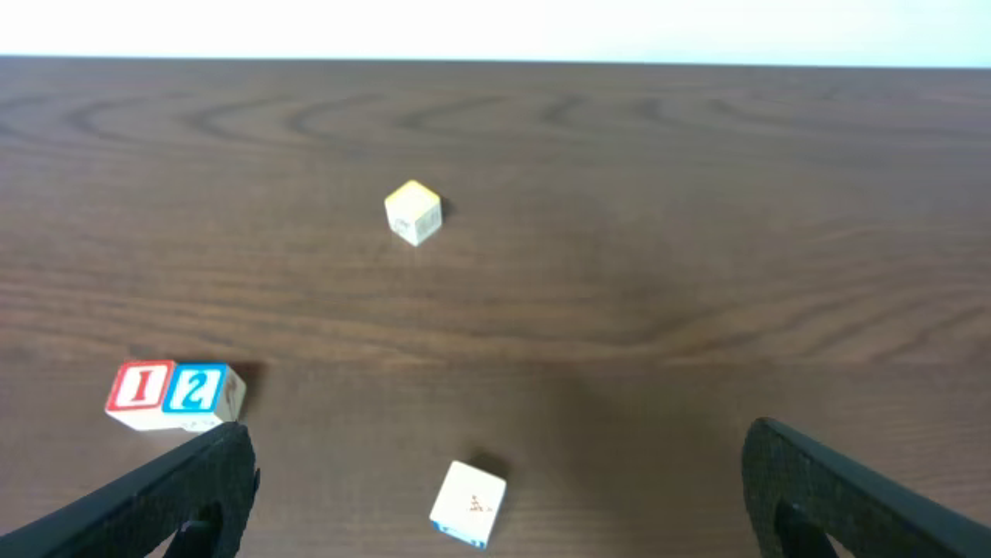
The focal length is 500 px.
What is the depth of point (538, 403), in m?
0.311
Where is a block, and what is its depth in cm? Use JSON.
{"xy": [469, 498], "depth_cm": 25.0}
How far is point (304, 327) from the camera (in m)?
0.339
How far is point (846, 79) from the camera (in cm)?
52.5
